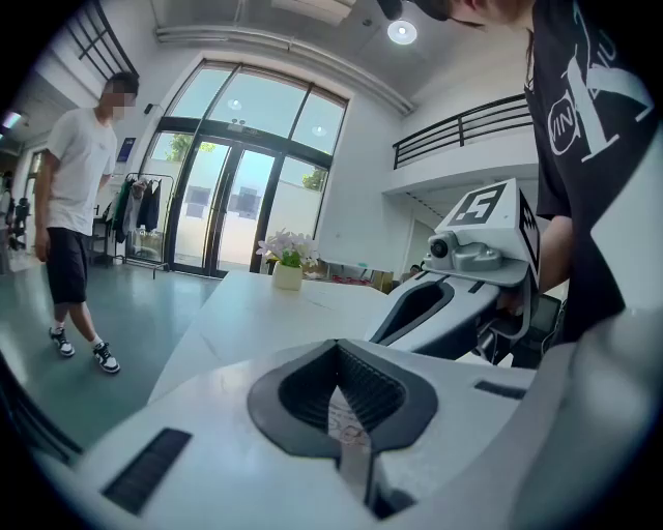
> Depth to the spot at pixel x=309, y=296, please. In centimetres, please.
51 cm
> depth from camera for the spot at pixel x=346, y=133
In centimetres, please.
270 cm
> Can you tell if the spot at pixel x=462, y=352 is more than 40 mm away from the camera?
yes
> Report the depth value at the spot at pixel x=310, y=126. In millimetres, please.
2591 mm
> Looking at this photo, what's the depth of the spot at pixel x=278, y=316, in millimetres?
327 mm
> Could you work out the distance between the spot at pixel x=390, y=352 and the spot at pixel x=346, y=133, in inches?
151 in
